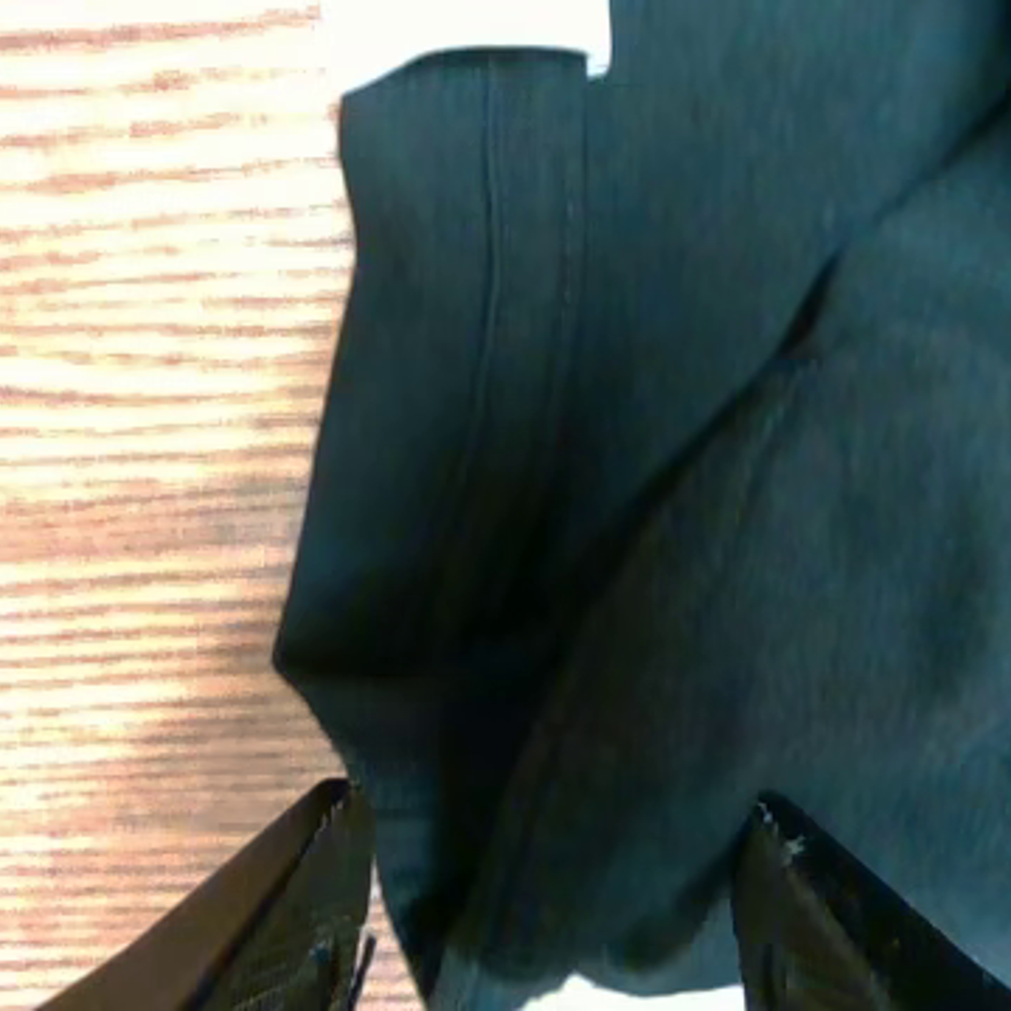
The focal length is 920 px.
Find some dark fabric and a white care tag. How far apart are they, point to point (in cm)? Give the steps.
Dark fabric: pixel (883, 476), depth ≈ 11.7 cm
White care tag: pixel (366, 54), depth ≈ 11.3 cm
Offset across the image ≈ 8.4 cm
Depth offset = 11.7 - 11.3 = 0.4 cm
Straight-line distance = sqrt(offset across the image^2 + depth offset^2) = sqrt(8.4^2 + 0.4^2) = 8.4 cm
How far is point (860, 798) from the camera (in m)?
0.120
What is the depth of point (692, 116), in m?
0.113
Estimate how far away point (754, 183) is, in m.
0.114
